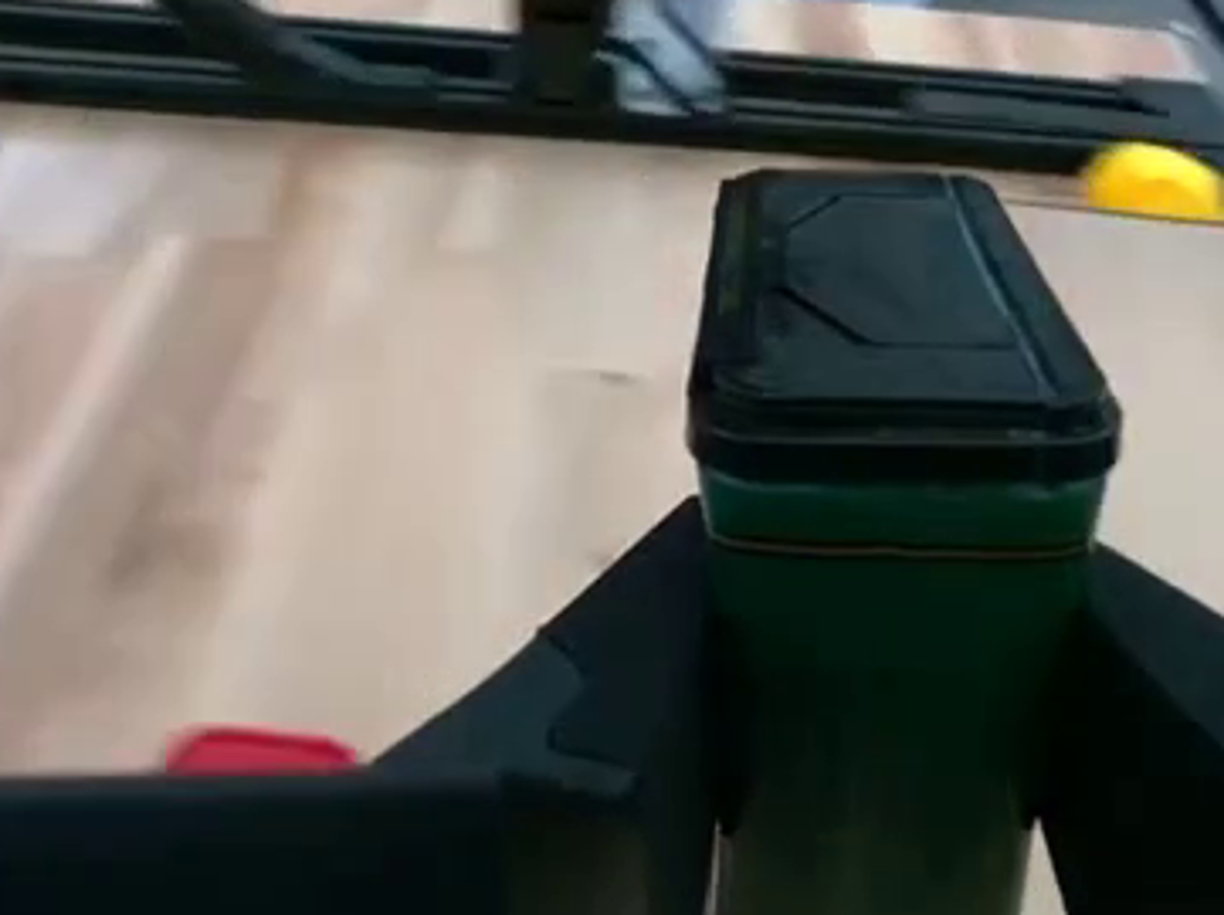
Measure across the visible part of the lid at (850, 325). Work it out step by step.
Physical span ≈ 2.8 cm
Edges: (704, 324), (1073, 328)
Span in pixels = √((1073 - 704)² + (328 - 324)²) = 369 px
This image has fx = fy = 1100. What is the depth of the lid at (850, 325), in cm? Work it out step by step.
Distance = focal length × physical span / span in pixels = 1100 × 2.8 / 369 = 8.3 cm
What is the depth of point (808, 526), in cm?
7.6
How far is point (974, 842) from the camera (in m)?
0.086
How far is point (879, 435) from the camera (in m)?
0.074
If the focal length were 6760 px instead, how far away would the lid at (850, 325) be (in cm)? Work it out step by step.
Distance = focal length × physical span / span in pixels = 6760 × 2.8 / 369 = 51.3 cm
